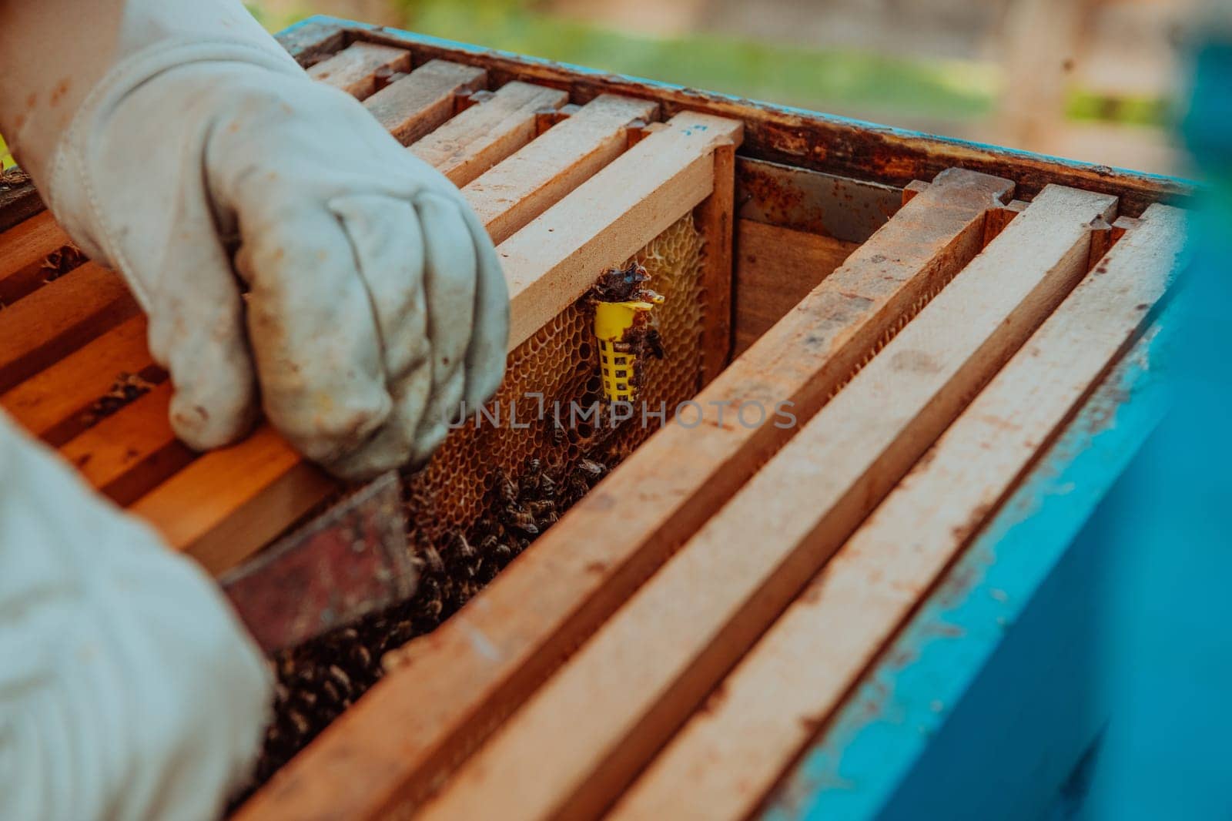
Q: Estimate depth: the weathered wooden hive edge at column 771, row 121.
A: It's roughly 860 millimeters from the lens.
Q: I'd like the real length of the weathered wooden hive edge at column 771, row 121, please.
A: Estimated 430 millimeters.
